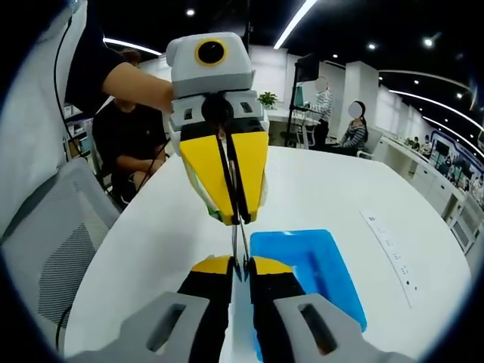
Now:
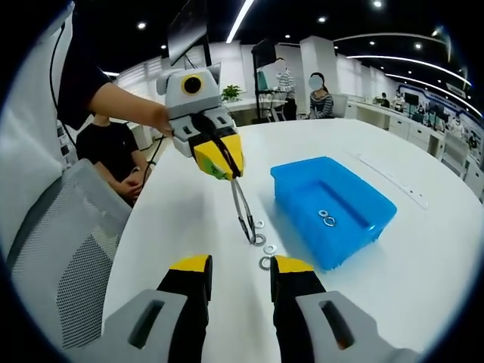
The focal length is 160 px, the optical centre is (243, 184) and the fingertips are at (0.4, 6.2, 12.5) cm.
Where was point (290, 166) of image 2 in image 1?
[278, 236]
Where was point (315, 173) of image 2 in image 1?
[309, 245]
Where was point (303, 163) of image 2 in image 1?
[297, 234]
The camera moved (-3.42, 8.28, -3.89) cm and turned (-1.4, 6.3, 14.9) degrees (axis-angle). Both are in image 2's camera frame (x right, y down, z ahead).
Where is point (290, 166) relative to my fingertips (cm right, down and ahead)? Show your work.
In image 1: (278, 236)
Lens distortion: small
Without the rotation = (278, 236) rotated by (1.4, -6.3, -14.9) degrees = (271, 223)
Disparity in y = 223 - 166 = 57 px
Pixels from centre = 223 - 184 = 39 px
Depth = (focal length * move down - pixels from centre * move ahead) / disparity = (160 * 8.28 - 39 * (-3.89)) / 57 = (1324.8 - (-151.71)) / 57 = 1476.51 / 57 = 25.9 cm
Right of the camera: about 7.9 cm
Down from the camera: about -2.9 cm
Offset = (right, down, depth) - fingertips = (7.9, -2.9, 25.9) - (0.4, 6.2, 12.5) = (7.5, -9.1, 13.4) cm
If I closed now, would that point be between the fingertips? no
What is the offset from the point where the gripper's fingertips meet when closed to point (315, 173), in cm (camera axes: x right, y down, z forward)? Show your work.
In image 1: (309, 245)
Lens distortion: too large to triangulate
Depth: about 26.9 cm
Right of the camera: about 13.1 cm
Down from the camera: about -1.9 cm
Offset = (right, down, depth) - fingertips = (13.1, -1.9, 26.9) - (0.4, 6.2, 12.5) = (12.7, -8.1, 14.4) cm
If I closed now, would that point be between the fingertips? no
